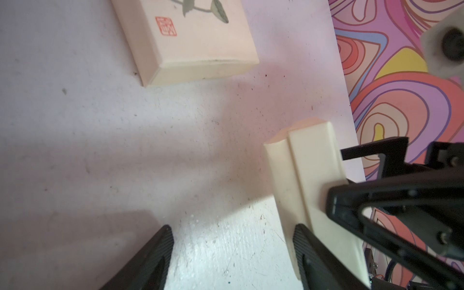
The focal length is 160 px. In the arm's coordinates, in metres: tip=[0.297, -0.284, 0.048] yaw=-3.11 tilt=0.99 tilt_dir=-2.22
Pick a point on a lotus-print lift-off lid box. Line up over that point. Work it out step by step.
Lotus-print lift-off lid box: at (191, 39)
Where the gripper would land: (200, 224)
Error right in the image ≈ -0.037 m
Error up in the image ≈ 0.101 m
Image right, in the arm's axes = (cos(yaw), sin(yaw)) = (cos(-3.11), sin(-3.11)) = (-1.000, -0.032)
Image up, in the arm's axes = (-sin(yaw), cos(yaw)) = (0.032, -1.000)
Move = error right × image right + error up × image up = -0.037 × (-1.000, -0.032) + 0.101 × (0.032, -1.000) = (0.040, -0.100) m
New position = tip + move = (0.297, -0.284) + (0.040, -0.100) = (0.337, -0.384) m
Length of the move = √(0.040² + (-0.100)²) = 0.108 m
Lined up before moving (within 0.02 m)? 0.108 ≥ 0.02, so no
